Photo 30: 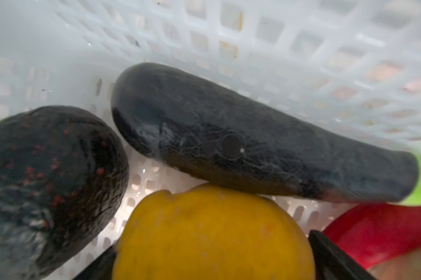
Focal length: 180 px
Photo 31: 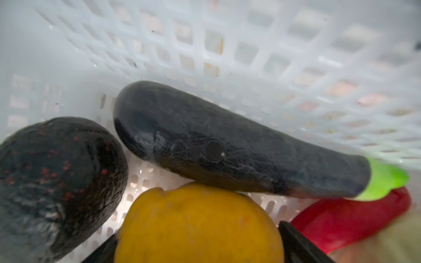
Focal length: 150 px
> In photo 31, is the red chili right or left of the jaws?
Right
